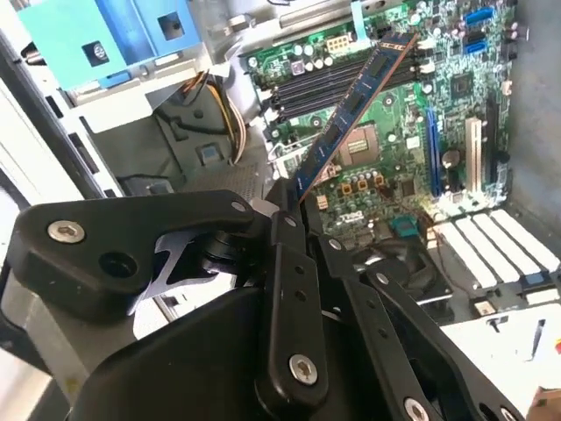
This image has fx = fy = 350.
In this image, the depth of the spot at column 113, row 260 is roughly 3 inches.
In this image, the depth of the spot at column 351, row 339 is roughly 3 inches.
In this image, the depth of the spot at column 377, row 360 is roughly 3 inches.
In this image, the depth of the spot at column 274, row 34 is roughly 13 inches.
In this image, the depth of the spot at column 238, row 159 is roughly 14 inches.
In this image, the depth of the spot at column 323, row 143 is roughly 6 inches.
